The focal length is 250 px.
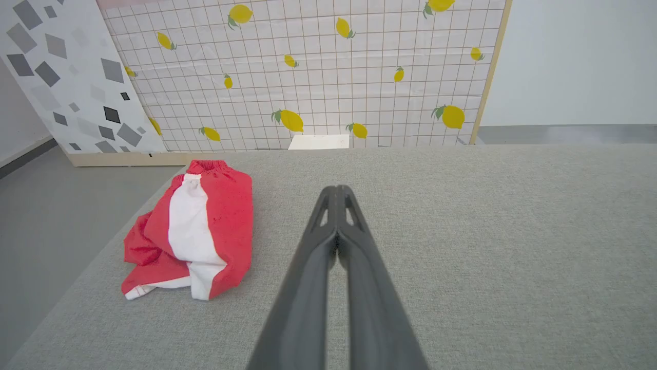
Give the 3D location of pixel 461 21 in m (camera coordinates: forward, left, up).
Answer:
(0.722, -0.394, 0.448)

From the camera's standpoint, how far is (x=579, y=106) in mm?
1005

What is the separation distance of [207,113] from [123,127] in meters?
0.401

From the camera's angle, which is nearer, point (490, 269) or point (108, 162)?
point (490, 269)

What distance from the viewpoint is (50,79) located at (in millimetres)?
918

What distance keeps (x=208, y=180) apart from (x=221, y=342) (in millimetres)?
166

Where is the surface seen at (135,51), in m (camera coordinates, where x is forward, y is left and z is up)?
(0.839, 0.660, 0.423)

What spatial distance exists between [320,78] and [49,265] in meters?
1.075

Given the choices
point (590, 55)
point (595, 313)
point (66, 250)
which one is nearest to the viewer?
point (595, 313)

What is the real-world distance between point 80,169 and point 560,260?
69.77 inches

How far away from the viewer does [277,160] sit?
0.437m

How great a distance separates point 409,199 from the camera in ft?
1.043

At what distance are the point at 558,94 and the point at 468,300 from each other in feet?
3.977

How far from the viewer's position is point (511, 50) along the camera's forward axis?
909 millimetres

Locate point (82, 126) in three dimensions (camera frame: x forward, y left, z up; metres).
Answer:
(1.049, 1.066, 0.204)

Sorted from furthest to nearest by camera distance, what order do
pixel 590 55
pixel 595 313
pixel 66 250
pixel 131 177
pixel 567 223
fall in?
pixel 131 177
pixel 590 55
pixel 66 250
pixel 567 223
pixel 595 313

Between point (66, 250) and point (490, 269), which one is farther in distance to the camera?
point (66, 250)

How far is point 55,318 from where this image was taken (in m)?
0.239

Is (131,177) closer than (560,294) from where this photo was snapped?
No

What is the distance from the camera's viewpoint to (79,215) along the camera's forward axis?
3.064ft

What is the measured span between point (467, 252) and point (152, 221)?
1.062 feet

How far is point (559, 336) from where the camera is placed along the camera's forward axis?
183mm

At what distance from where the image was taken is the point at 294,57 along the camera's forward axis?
32.18 inches
